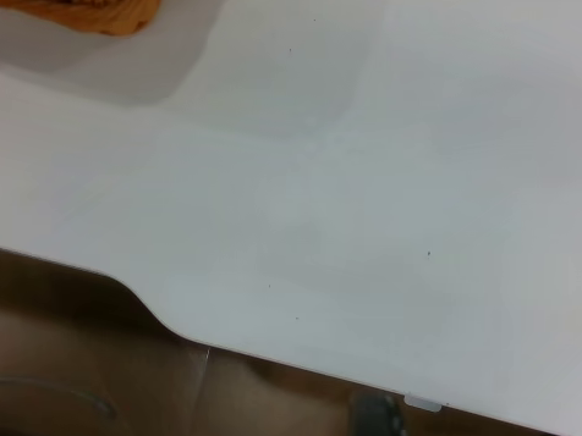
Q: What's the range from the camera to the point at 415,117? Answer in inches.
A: That's 17.7 inches.
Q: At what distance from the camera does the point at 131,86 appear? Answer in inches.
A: About 17.9 inches from the camera.
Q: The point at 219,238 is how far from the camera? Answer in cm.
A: Maybe 44.0 centimeters.
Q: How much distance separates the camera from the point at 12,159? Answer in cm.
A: About 44.7 centimeters.
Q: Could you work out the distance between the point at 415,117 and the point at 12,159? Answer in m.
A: roughly 0.242 meters
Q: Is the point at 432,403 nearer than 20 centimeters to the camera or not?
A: no
